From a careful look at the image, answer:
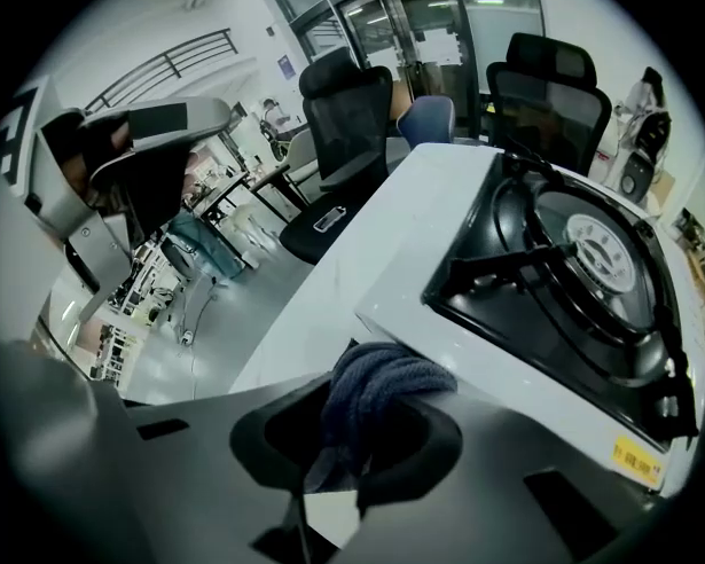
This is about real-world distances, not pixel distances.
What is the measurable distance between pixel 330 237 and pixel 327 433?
75.8cm

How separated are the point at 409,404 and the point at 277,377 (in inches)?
6.57

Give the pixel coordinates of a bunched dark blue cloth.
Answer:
[374,386]

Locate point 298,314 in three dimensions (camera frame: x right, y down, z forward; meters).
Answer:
(-0.068, 0.041, 0.210)

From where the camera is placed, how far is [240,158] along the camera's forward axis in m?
4.442

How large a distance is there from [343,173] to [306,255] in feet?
1.406

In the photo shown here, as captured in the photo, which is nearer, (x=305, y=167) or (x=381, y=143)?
(x=381, y=143)

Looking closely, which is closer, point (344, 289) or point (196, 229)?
point (344, 289)

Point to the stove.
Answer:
(574, 267)

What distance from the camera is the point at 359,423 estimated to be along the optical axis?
2.58 inches

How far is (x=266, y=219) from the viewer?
227.0 cm

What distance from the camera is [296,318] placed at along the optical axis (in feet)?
0.684

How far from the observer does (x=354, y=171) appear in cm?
42.0

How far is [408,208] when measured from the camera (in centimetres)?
25.3

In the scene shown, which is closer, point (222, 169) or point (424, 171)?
point (424, 171)

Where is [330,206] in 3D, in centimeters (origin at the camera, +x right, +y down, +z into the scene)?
(-11.8, -40.9, 90.0)

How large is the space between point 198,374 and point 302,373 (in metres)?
1.931

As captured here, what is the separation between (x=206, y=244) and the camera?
4.563 ft

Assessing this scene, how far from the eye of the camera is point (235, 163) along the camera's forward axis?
4.437 metres
